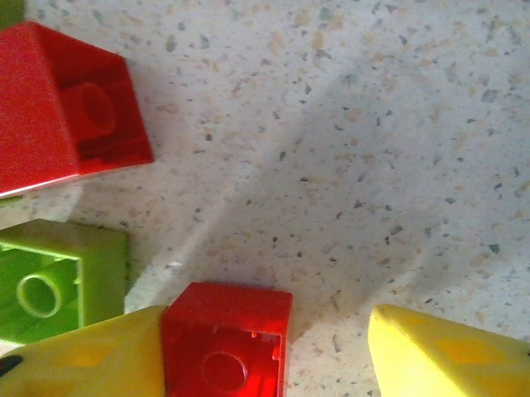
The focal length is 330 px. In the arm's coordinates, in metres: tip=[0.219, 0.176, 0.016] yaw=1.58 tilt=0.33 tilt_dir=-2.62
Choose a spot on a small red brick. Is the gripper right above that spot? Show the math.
Small red brick: at (224, 339)
Going straight down, the gripper lands at: (271, 322)
Gap right in the picture ≈ -0.010 m
Gap up in the picture ≈ 0.001 m
Picture right, in the arm's axes = (cos(yaw), sin(yaw)) = (cos(1.58), sin(1.58)) = (-0.009, 1.000)
Picture up, in the arm's axes = (-sin(yaw), cos(yaw)) = (-1.000, -0.009)
Move = gap right · picture right + gap up · picture up = -0.010 · (-0.009, 1.000) + 0.001 · (-1.000, -0.009) = (-0.001, -0.010) m
Goal = tip + move = (0.219, 0.176) + (-0.001, -0.010) = (0.218, 0.166) m
Length of the move = √((-0.001)² + (-0.010)²) = 0.010 m
Lined up (within 0.02 m)? 0.010 < 0.02, so yes
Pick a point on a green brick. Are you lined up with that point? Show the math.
Green brick: at (58, 281)
Going straight down, the gripper lands at: (271, 322)
Gap right in the picture ≈ -0.057 m
Gap up in the picture ≈ 0.014 m
Picture right, in the arm's axes = (cos(yaw), sin(yaw)) = (cos(1.58), sin(1.58)) = (-0.009, 1.000)
Picture up, in the arm's axes = (-sin(yaw), cos(yaw)) = (-1.000, -0.009)
Move = gap right · picture right + gap up · picture up = -0.057 · (-0.009, 1.000) + 0.014 · (-1.000, -0.009) = (-0.013, -0.057) m
Goal = tip + move = (0.219, 0.176) + (-0.013, -0.057) = (0.206, 0.119) m
Length of the move = √((-0.013)² + (-0.057)²) = 0.058 m
Lined up (within 0.02 m)? 0.058 ≥ 0.02, so no
